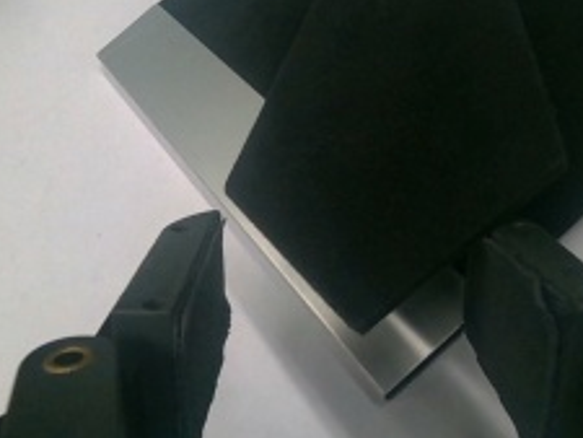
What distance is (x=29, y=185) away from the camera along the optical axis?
190 millimetres

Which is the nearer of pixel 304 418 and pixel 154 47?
pixel 304 418

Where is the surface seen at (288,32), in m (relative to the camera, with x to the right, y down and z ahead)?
(-0.001, -0.059, 0.178)

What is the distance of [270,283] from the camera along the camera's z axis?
14.1cm

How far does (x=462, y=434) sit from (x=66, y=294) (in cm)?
11.3

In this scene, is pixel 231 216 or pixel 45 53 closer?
pixel 231 216

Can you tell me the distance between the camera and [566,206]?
123mm

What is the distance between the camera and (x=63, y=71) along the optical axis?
8.39 inches

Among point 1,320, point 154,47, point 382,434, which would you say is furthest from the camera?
point 154,47

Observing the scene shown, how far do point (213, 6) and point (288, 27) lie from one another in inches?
1.36

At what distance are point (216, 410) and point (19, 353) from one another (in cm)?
6.5

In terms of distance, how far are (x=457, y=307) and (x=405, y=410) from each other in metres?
0.025

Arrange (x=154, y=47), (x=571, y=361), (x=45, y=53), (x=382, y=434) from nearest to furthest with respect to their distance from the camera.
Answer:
(x=571, y=361), (x=382, y=434), (x=154, y=47), (x=45, y=53)

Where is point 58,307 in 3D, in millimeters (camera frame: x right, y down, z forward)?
(-66, 25, 161)

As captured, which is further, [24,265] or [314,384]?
[24,265]

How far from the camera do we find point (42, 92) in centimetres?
21.2

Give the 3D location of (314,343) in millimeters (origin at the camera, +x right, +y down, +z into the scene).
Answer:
(5, 29, 130)

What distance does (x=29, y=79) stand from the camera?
8.59 inches

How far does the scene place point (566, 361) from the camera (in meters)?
0.066

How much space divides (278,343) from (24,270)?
0.089m

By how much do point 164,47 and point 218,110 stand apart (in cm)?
4.2

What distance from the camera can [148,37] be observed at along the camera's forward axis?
0.202 meters

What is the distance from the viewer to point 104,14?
0.221 m
